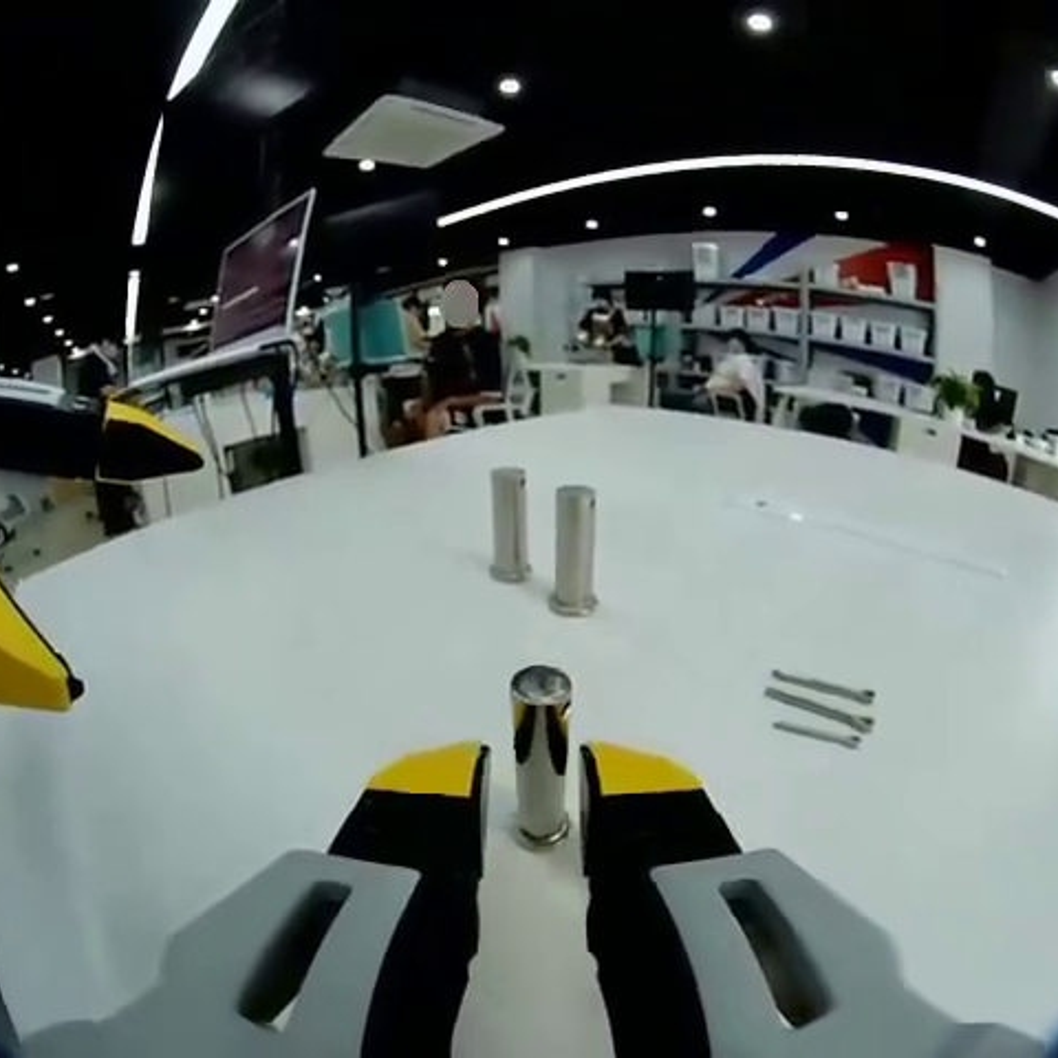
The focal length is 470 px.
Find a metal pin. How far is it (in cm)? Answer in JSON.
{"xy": [576, 505], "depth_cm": 21.9}
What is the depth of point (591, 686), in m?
0.186
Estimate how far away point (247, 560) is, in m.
0.308
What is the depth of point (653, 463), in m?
0.529
